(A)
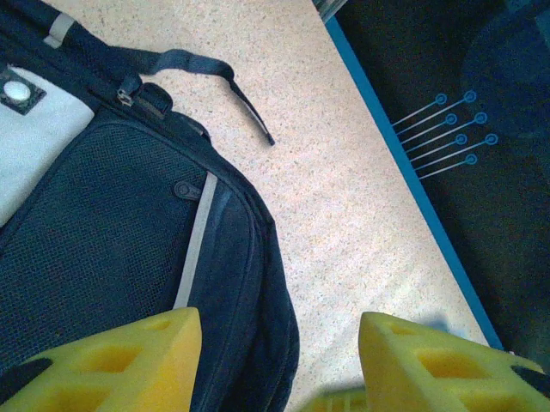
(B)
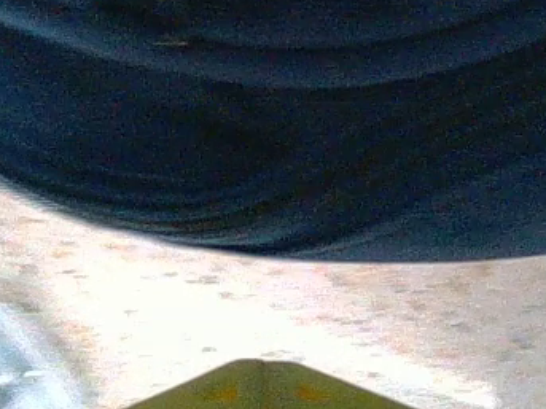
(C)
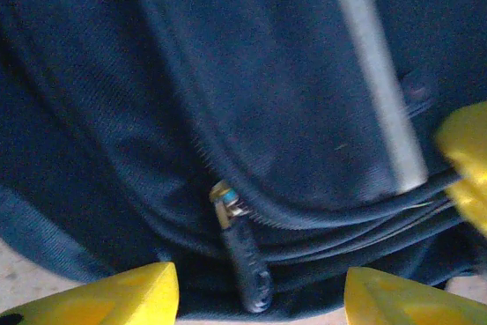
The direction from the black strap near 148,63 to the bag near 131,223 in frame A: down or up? down
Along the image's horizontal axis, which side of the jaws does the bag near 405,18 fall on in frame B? right
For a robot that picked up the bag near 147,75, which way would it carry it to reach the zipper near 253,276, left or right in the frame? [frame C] right
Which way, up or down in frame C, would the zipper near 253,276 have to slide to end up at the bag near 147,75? up
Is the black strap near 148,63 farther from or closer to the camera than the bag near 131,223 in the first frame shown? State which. farther
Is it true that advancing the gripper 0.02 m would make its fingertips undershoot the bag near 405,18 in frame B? yes
